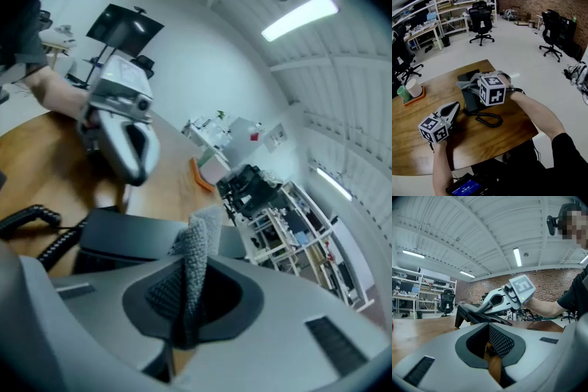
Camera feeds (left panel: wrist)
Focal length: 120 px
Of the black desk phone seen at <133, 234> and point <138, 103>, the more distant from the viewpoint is point <138, 103>.
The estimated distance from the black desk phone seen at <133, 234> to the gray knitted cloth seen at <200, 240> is 0.065 meters.
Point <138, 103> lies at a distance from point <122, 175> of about 0.110 meters.
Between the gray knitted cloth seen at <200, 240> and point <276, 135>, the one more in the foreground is the gray knitted cloth seen at <200, 240>.
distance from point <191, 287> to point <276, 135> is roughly 3.001 meters
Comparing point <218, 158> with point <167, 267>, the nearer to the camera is point <167, 267>.
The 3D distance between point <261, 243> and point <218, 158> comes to 2.841 meters.
